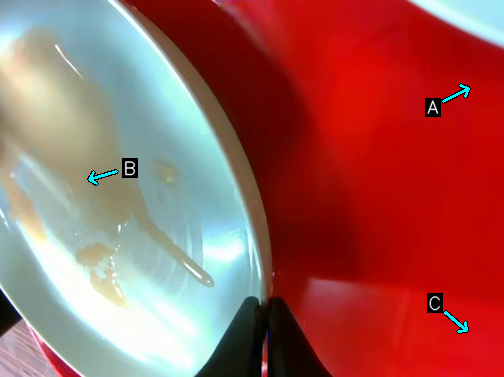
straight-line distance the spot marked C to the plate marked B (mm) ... 138
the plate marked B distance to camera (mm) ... 137
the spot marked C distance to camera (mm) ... 91
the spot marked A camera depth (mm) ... 72
